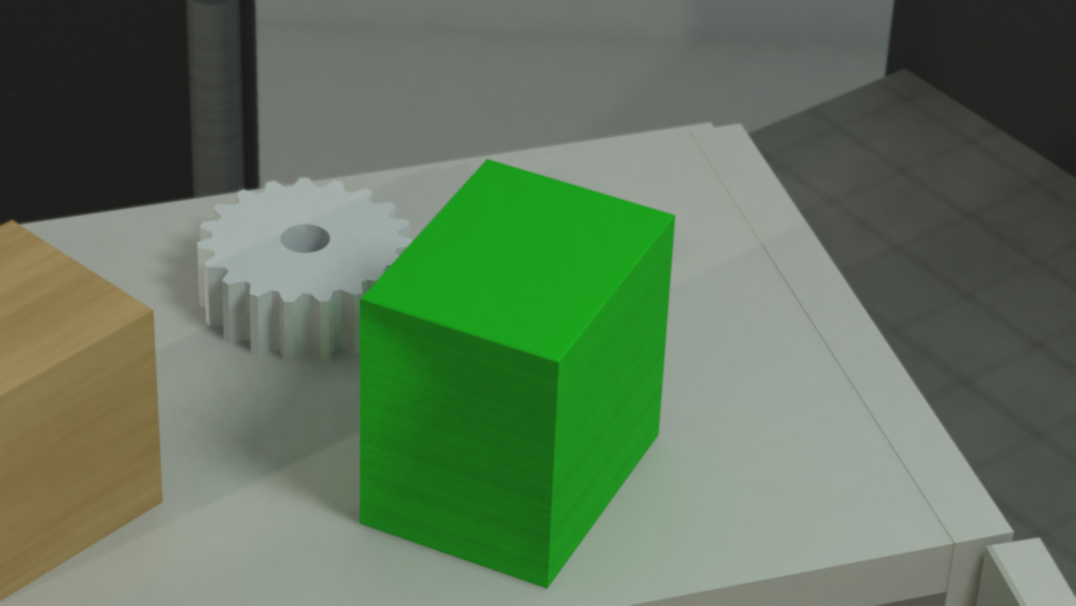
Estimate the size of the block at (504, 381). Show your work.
Real span: about 9.3 cm
Edge pixels: (453, 555), (564, 181)
Span in pixels = sqrt((564 - 453)^2 + (555 - 181)^2) = 390 px
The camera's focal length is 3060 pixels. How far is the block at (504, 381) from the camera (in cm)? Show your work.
Distance from the camera = focal length * real span / span in pixels = 3060 * 9.3 / 390 = 73.0 cm
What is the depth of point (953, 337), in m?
1.238
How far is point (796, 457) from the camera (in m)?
0.760
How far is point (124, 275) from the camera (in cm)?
81.1
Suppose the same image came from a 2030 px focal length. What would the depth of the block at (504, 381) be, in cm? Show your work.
Distance from the camera = focal length * real span / span in pixels = 2030 * 9.3 / 390 = 48.4 cm
